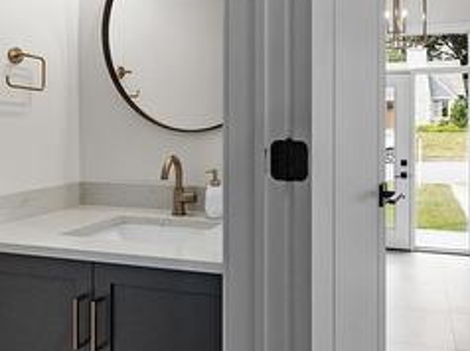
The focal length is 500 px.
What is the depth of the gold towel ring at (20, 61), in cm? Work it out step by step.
Edges: (20, 47), (20, 90)
Real size ≈ 15.2 cm
Size in pixels = 90 - 47 = 43 px
Depth = focal length * real size / size in pixels = 500 * 15.2 / 43 = 176.7 cm
